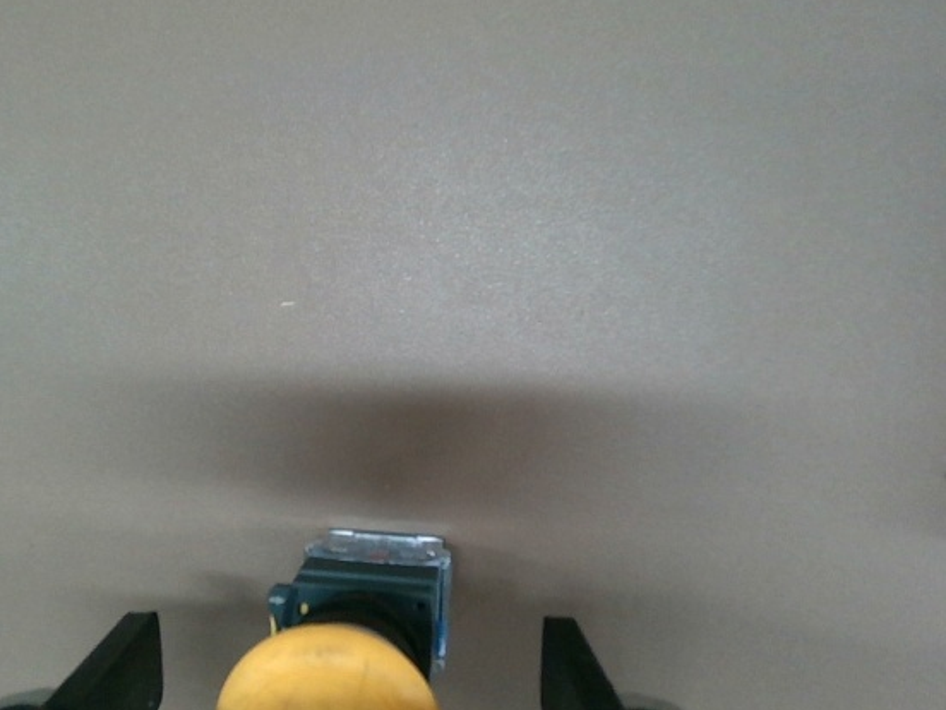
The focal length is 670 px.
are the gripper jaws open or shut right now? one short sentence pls The gripper is open.
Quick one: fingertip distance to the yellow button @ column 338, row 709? Around 59 mm.
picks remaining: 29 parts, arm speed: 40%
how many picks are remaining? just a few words 29 parts
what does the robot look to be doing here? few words Lining up to grasp a yellow-topped part
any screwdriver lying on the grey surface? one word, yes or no No
